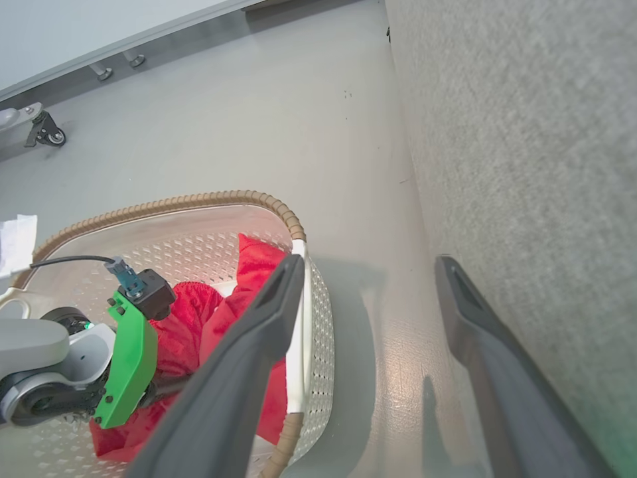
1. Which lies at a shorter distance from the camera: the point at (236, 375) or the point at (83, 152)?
I'd say the point at (236, 375).
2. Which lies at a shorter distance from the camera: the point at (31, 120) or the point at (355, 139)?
I'd say the point at (355, 139).
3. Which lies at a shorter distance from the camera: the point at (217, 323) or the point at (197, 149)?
I'd say the point at (217, 323).
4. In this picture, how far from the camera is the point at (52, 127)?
About 692 millimetres from the camera.
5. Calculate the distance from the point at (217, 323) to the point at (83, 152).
Around 607 millimetres, point to point.
